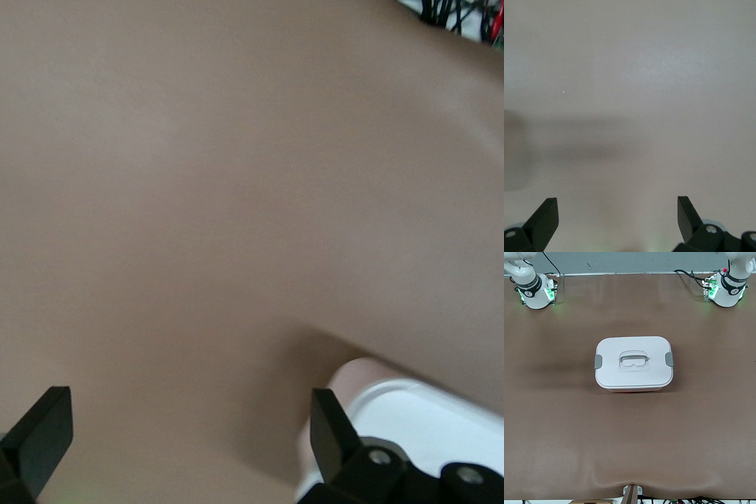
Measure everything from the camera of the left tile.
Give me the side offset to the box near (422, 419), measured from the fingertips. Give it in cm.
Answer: 25.4 cm to the right
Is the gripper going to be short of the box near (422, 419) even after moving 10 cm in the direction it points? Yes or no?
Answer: Yes
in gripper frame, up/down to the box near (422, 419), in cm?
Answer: 15.8 cm down
